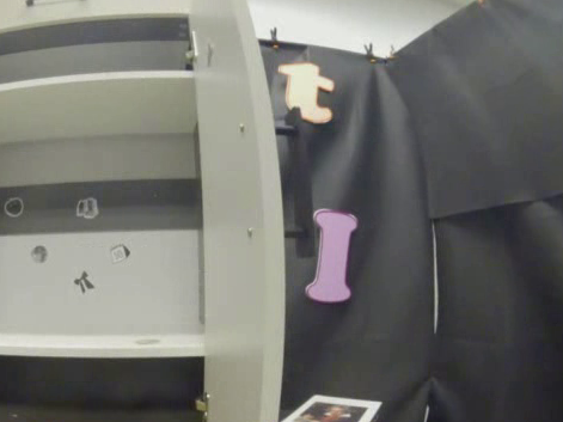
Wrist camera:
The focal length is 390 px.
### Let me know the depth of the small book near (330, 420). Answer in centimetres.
66.0 cm

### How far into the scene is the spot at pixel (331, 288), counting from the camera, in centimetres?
111.7 cm

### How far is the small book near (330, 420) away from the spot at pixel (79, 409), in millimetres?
504 mm

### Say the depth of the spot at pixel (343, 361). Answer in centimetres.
107.4 cm

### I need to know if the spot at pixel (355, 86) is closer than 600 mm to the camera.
No

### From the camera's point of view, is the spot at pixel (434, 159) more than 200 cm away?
No

